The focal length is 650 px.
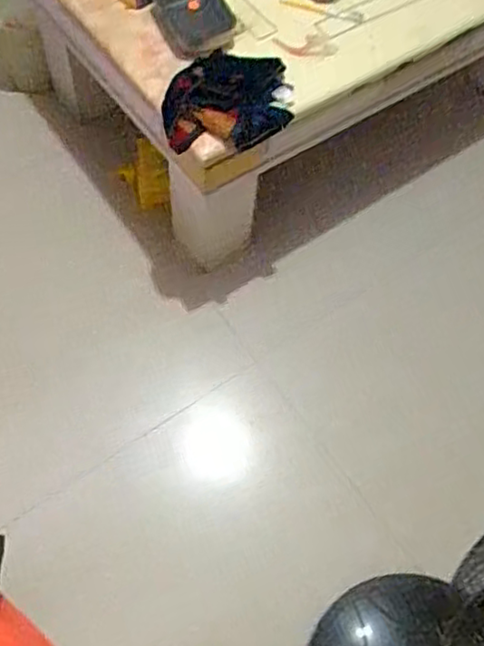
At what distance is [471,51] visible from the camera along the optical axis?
4.706 ft

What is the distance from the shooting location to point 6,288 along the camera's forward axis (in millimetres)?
1659

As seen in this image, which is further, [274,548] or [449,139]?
[449,139]

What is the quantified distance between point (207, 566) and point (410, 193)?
3.426ft

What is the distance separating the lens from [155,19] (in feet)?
4.10

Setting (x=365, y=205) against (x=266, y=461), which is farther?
(x=365, y=205)

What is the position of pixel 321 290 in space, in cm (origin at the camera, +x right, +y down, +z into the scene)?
(19.1, -7.8, 155.2)

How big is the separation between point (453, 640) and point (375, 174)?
1.04 m

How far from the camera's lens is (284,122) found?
123.4cm

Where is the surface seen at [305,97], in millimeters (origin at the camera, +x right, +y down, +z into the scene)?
(123, -433, 1219)

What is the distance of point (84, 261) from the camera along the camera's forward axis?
1.65 m

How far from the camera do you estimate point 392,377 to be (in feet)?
4.98

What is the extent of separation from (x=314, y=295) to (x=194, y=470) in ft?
1.62

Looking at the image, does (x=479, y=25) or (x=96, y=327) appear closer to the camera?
(x=479, y=25)

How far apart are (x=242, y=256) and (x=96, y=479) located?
0.61 metres

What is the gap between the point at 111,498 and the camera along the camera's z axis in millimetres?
1453

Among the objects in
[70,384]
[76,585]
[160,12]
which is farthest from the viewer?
[70,384]

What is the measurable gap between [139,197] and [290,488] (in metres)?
0.81

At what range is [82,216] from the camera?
66.34 inches

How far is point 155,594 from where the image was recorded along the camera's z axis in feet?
4.61

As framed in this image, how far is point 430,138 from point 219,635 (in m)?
1.28

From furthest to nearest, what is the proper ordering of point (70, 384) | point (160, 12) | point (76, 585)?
1. point (70, 384)
2. point (76, 585)
3. point (160, 12)

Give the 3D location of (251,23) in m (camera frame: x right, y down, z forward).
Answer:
(0.020, -0.622, 1.308)
